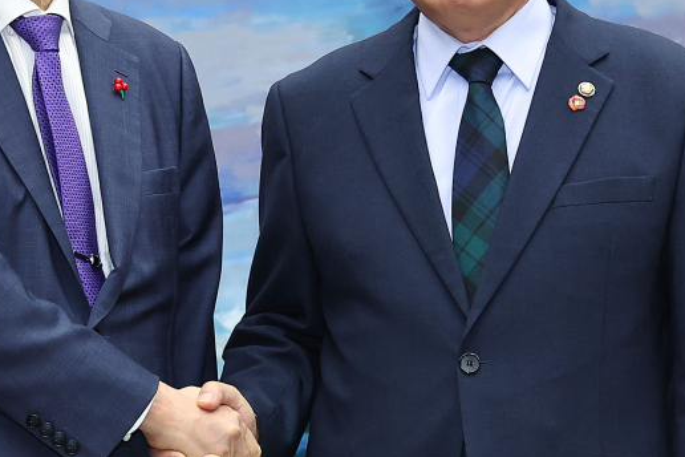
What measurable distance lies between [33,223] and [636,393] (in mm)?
732

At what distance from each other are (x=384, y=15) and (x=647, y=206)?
1.25m

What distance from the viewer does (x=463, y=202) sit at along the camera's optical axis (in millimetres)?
1623

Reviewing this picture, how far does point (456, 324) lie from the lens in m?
1.57

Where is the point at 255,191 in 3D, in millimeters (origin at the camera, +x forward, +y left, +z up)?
(2685, 180, 75)

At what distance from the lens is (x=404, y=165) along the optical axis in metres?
1.64

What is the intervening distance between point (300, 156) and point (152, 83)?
224 millimetres

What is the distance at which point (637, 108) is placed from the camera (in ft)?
5.34

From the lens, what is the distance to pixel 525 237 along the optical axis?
1555 mm

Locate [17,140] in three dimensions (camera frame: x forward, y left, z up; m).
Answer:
(1.48, 0.37, 0.10)

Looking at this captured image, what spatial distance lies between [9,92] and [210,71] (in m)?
1.19

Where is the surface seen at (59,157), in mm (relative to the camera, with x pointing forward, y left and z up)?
(1518, 334, 84)

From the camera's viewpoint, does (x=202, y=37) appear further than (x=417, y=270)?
Yes

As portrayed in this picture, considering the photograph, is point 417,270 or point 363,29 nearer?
point 417,270

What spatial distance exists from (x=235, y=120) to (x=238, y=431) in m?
1.23

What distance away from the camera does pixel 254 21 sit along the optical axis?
105 inches

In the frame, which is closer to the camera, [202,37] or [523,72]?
[523,72]

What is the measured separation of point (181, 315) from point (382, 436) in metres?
0.30

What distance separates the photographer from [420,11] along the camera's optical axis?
176 cm

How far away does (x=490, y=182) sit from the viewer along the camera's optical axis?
1.62 meters

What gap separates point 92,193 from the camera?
1542mm
